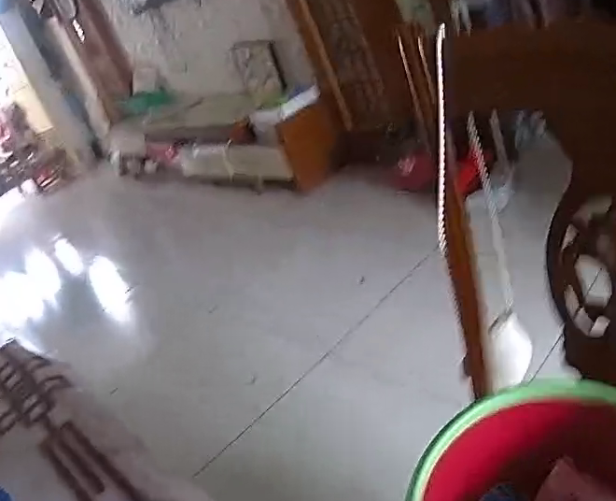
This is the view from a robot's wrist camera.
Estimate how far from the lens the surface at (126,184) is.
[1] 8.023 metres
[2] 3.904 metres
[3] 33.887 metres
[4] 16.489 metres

[2]

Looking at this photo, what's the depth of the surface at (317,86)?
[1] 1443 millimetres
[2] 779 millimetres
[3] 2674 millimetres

[3]

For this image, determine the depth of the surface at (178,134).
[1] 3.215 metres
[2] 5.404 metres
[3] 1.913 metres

[1]

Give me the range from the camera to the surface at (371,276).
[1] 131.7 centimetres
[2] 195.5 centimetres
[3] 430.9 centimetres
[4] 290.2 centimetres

[2]

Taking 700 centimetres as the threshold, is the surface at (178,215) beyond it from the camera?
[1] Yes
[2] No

[2]

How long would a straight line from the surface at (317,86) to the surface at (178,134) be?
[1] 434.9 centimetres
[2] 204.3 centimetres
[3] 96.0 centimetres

[3]

